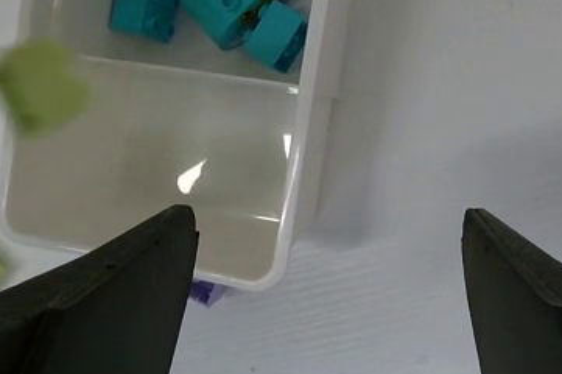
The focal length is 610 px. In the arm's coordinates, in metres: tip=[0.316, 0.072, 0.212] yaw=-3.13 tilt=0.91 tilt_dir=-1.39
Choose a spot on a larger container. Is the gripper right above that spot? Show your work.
Larger container: pixel (189, 123)
Spot straight below the gripper: (413, 185)
Offset right in the image ~ -0.132 m
Offset up in the image ~ 0.035 m
Image right, in the arm's axes = (cos(yaw), sin(yaw)) = (cos(-3.13), sin(-3.13)) = (-1.000, -0.012)
Image up, in the arm's axes = (-sin(yaw), cos(yaw)) = (0.012, -1.000)
Move = offset right * image right + offset up * image up = -0.132 * (-1.000, -0.012) + 0.035 * (0.012, -1.000) = (0.132, -0.033) m
Target = tip + move = (0.316, 0.072) + (0.132, -0.033) = (0.448, 0.039) m
Length of the move = sqrt(0.132**2 + (-0.033)**2) = 0.136 m
Lined up (within 0.02 m)? 0.136 >= 0.02, so no
